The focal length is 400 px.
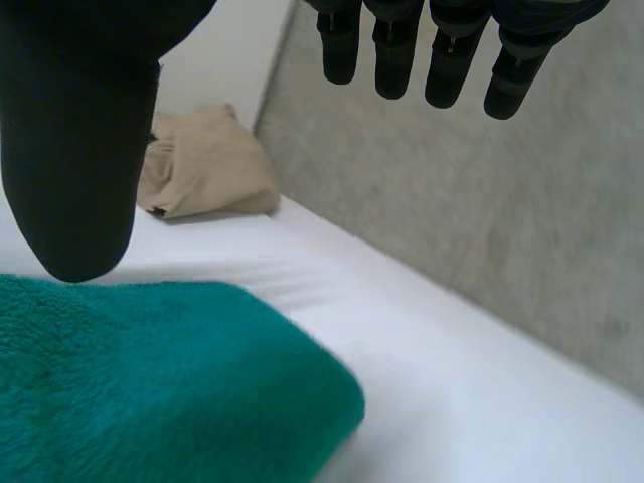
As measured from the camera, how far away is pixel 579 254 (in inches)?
21.77

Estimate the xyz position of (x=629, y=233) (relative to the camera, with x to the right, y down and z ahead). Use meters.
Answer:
(0.411, -0.006, 0.519)

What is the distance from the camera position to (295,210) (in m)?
0.802

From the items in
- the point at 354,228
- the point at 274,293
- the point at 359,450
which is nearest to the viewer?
the point at 359,450

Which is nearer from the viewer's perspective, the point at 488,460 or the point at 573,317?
the point at 488,460

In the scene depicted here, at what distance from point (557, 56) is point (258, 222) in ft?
1.643

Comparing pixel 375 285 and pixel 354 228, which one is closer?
pixel 375 285

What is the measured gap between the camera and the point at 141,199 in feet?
1.669

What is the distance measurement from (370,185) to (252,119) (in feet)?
1.136

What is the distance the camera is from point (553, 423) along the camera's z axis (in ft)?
1.229

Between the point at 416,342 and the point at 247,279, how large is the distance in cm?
19.5

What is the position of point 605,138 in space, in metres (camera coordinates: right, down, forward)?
(0.389, -0.136, 0.533)

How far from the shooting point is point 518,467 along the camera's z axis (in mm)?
294

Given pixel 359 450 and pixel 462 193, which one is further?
pixel 462 193

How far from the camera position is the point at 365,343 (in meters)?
0.388

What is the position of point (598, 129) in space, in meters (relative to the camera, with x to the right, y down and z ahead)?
(0.383, -0.149, 0.537)

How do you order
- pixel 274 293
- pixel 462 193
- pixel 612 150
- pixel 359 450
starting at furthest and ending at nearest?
pixel 462 193, pixel 612 150, pixel 274 293, pixel 359 450

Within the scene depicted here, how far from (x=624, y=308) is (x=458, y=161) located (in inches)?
12.27

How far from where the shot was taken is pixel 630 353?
0.520 metres

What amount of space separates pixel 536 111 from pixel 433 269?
29.1 centimetres

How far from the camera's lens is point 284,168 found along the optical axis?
0.895 metres

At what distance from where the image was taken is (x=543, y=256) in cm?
58.0

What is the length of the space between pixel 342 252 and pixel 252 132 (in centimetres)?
43.9
